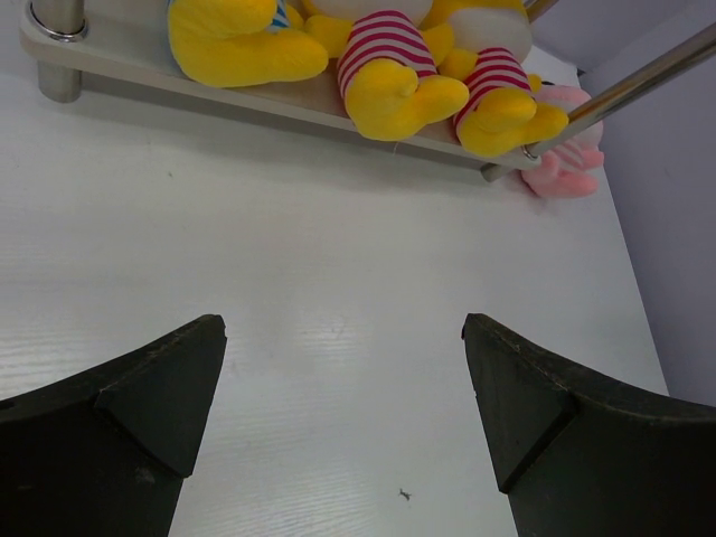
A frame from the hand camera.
How far do the fingertips need to slide left or right to match up with the shelf leg at pixel <58, 19>?
Answer: left: 16.6 centimetres
